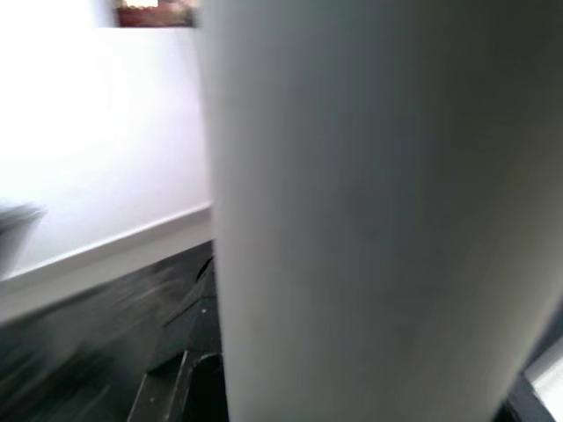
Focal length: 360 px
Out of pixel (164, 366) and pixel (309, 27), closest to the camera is pixel (309, 27).
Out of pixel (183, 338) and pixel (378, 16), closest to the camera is pixel (378, 16).
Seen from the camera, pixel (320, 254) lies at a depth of 51 mm.
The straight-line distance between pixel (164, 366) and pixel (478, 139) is 60 mm.
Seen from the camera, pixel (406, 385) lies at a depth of 59 mm.
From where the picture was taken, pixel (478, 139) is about 42 mm away.
